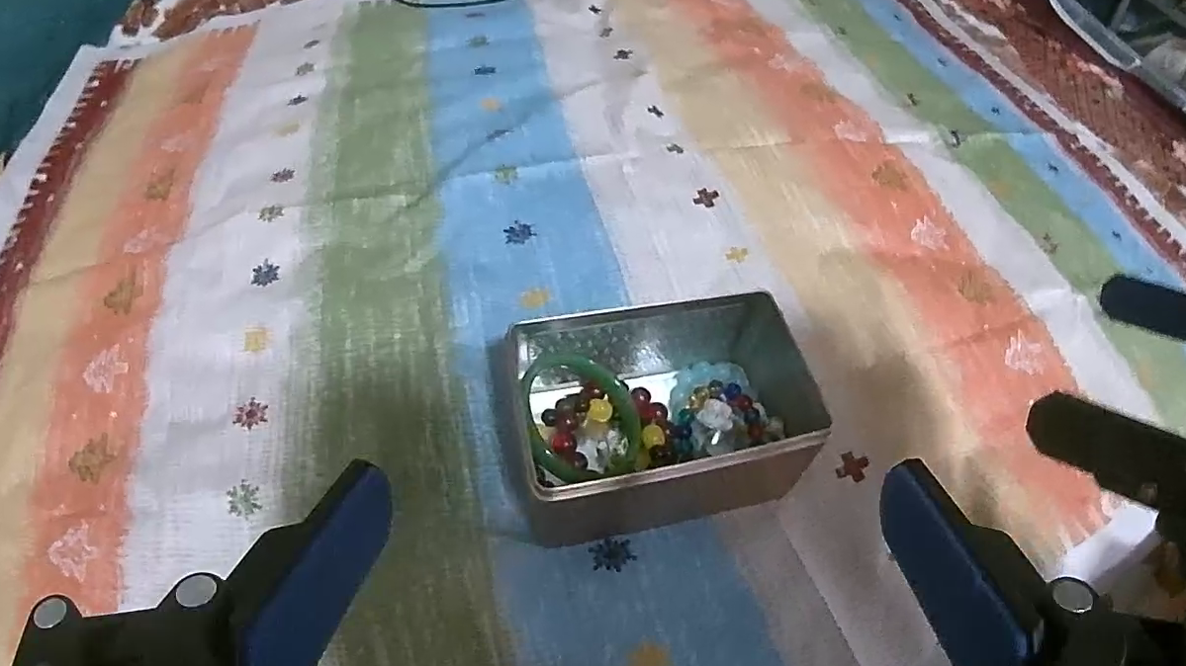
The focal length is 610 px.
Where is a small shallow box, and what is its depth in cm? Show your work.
Location: (643, 345)
Opposite edges: (649, 305), (682, 520)
Span in pixels = √((682 − 649)² + (520 − 305)²) = 218 px
Physical span ≈ 10.9 cm
Depth = focal length × physical span ÷ span in pixels = 610 × 10.9 ÷ 218 = 30.5 cm
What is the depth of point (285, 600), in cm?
7.0
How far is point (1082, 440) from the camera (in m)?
0.113
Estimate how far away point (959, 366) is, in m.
0.376
